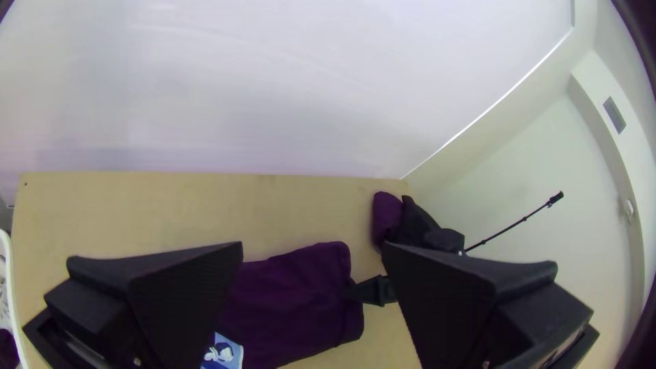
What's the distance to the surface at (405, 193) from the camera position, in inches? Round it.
34 in
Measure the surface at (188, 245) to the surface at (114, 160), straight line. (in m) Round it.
0.34 m
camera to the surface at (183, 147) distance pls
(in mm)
514 mm
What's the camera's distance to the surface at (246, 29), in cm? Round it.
32 cm
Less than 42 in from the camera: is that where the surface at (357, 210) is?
Yes
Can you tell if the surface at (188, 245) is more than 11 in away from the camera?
Yes
